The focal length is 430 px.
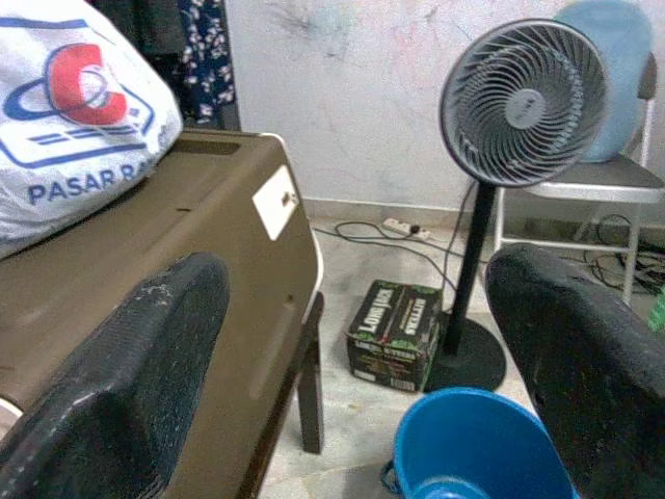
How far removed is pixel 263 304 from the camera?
406 mm

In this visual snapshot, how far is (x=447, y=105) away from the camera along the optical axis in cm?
69.1

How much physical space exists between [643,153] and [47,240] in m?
1.50

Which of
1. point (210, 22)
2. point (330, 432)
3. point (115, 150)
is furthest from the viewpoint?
point (210, 22)

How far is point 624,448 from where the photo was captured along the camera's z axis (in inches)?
2.38

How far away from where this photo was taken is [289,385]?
0.45m

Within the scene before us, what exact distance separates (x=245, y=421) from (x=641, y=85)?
4.674 feet

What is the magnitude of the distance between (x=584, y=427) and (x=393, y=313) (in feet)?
3.23

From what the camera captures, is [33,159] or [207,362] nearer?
[207,362]

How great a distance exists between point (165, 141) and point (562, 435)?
1.493 ft

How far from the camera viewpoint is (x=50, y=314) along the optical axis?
10.05 inches

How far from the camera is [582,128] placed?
26.88 inches

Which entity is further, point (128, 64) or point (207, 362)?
point (128, 64)

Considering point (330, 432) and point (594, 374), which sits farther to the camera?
point (330, 432)

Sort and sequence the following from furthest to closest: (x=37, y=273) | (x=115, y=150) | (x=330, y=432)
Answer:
1. (x=330, y=432)
2. (x=115, y=150)
3. (x=37, y=273)

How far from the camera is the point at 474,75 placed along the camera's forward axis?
2.205ft

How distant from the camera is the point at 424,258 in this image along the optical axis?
146.8 cm

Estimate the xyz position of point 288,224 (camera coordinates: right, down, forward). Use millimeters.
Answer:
(-53, -30, 477)

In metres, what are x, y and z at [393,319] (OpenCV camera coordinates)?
(0.140, 0.166, 1.019)

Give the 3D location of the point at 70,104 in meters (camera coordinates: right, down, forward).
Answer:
(-0.200, -0.111, 0.317)

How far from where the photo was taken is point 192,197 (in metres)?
0.36

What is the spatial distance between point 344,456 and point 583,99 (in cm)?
81.1

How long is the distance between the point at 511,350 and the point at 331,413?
0.96 meters
